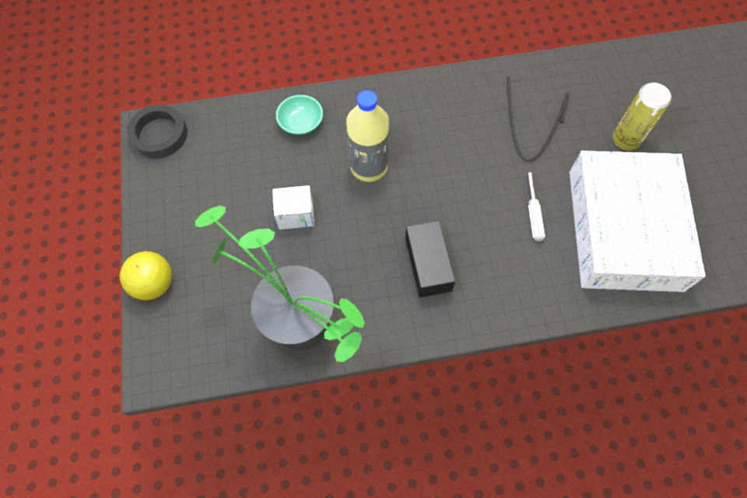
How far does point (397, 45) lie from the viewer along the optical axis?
2.122 meters

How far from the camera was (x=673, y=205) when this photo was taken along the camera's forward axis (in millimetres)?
979

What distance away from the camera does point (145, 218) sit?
1.058 meters

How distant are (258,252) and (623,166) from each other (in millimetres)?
641

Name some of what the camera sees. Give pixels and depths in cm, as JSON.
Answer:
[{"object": "box", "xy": [293, 207], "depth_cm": 100.0}]

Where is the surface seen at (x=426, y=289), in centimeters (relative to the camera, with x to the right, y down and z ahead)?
(8.6, 6.5, 95.9)

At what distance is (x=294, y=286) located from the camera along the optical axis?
887mm

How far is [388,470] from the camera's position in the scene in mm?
1547

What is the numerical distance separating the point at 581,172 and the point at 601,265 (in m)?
0.177

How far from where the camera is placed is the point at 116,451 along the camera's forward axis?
1572mm

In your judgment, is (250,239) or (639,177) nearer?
(250,239)

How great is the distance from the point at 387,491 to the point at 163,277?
2.932ft

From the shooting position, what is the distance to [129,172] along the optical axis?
1.097m

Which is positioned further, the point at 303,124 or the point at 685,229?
the point at 303,124

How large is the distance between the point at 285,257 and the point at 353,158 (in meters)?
0.209

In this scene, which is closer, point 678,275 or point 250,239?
point 250,239

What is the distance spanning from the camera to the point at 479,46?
2117mm

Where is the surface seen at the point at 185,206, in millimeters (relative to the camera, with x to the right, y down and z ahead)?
(-337, -76, 1067)
